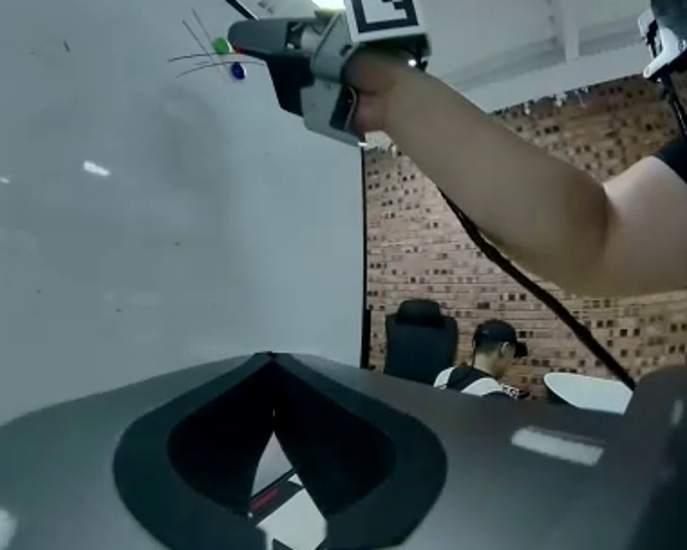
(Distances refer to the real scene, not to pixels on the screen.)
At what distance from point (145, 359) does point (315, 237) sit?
395 mm

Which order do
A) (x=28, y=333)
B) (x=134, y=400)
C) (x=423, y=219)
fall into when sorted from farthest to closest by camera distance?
(x=423, y=219) > (x=28, y=333) > (x=134, y=400)

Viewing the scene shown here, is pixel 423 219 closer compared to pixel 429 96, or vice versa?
pixel 429 96

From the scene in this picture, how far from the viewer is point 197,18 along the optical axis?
254 mm

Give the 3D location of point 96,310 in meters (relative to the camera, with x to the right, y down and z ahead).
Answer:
(-0.236, 0.046, 0.202)

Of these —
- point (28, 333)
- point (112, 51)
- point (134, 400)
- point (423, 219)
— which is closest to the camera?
point (134, 400)

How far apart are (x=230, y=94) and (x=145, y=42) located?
0.151 metres

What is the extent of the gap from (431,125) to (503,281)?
6.695 ft

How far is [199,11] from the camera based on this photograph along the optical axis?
25.3cm

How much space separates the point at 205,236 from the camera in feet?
1.044

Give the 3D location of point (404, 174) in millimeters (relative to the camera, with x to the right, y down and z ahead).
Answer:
(565, -872, 2367)

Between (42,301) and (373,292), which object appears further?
(373,292)

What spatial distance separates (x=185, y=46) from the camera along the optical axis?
9.72 inches

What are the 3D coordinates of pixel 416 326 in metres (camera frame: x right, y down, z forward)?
(0.528, 0.373, 2.033)

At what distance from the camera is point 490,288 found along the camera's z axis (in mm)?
1989

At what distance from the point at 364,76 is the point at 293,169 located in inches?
12.33

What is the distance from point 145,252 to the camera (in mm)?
246

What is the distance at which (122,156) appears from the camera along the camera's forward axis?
0.206 m

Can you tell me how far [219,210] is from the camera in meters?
0.337

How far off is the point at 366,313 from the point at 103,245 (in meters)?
0.706

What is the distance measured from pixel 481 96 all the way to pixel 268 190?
2.399 metres

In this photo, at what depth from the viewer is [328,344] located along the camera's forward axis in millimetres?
632

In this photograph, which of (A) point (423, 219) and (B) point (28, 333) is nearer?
(B) point (28, 333)
